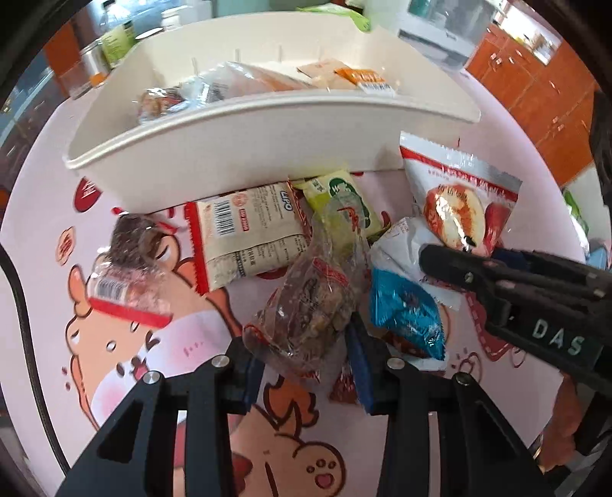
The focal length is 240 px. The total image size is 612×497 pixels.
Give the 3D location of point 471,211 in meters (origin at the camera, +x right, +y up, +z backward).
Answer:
(0.100, 0.028, -0.112)

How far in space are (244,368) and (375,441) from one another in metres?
0.13

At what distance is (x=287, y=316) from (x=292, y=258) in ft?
0.20

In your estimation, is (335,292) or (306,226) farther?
(306,226)

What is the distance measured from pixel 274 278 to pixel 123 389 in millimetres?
150

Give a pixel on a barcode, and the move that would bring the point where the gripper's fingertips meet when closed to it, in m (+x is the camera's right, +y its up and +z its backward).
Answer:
(224, 218), offset (-0.054, 0.062, -0.022)

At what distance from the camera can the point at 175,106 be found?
6.00 inches

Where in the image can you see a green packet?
[338, 190]

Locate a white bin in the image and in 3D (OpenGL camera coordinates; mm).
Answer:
(244,141), at (-35, 69, -122)

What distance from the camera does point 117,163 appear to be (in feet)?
0.31

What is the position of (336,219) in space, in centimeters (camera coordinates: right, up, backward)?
(1.8, 2.2, -13.0)

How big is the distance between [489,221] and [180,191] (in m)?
0.21

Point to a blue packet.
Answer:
(405, 310)

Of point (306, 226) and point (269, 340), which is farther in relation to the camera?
point (306, 226)

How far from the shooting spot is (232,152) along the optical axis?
128 mm

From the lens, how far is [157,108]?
0.14m

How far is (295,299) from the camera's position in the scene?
94 millimetres

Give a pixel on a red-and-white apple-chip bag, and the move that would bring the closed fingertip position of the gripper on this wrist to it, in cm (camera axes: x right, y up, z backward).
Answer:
(459, 199), offset (9.2, 7.0, 1.6)

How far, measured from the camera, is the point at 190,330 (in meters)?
0.14

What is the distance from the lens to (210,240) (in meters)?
0.15

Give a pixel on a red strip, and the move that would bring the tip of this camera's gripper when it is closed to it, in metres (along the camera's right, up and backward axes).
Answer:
(131, 312), offset (-0.127, -0.004, -0.004)

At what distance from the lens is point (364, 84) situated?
19.8 centimetres

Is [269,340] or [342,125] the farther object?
[342,125]
